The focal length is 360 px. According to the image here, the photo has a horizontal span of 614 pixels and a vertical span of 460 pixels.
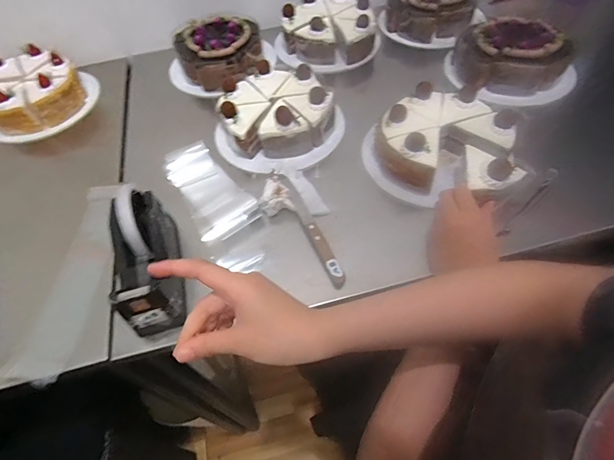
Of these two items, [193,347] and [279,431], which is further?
[279,431]

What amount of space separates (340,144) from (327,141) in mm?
22

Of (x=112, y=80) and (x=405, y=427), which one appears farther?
(x=112, y=80)

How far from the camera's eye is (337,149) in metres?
0.57

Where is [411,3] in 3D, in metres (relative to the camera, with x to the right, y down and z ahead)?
(0.197, -0.429, 0.688)

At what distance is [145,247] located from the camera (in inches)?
16.17

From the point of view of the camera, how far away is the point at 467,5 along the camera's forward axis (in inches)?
26.81

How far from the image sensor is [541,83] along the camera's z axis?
60.4cm

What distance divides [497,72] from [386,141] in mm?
259

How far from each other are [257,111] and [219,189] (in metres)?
0.13

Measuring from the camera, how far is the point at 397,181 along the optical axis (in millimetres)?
510

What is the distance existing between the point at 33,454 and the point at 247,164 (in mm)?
800

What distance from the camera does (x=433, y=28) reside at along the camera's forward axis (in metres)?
0.69

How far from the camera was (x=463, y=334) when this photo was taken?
1.052 ft

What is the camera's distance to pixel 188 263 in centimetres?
29.4

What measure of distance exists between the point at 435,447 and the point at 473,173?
308 millimetres

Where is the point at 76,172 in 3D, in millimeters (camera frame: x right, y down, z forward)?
(-468, -117, 737)

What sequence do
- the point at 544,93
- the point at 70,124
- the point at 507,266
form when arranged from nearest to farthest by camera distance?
the point at 507,266 → the point at 544,93 → the point at 70,124

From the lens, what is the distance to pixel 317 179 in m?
0.52

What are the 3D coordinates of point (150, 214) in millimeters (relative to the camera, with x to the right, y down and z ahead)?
(-186, -19, 430)

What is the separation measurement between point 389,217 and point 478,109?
206 mm

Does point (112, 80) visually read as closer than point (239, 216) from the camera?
No

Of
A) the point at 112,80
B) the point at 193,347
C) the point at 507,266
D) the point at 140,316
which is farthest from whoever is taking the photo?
the point at 112,80
